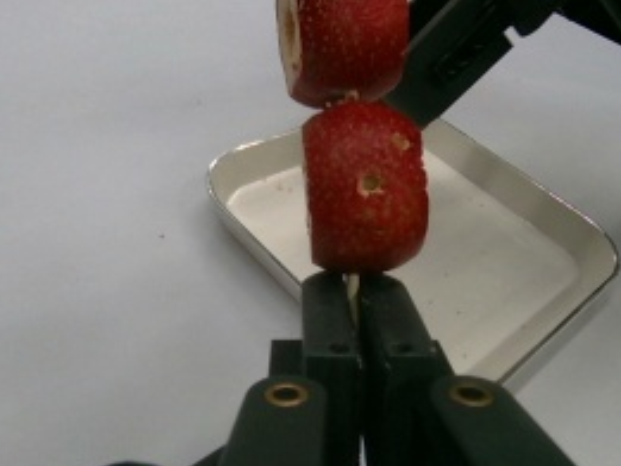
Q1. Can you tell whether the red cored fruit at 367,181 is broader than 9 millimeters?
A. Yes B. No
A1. A. Yes

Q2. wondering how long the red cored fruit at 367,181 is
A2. 29 millimeters

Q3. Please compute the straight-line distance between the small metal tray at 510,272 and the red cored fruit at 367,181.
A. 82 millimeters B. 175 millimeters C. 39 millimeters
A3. B. 175 millimeters

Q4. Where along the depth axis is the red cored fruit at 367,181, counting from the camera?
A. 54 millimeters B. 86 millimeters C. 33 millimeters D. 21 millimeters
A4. B. 86 millimeters

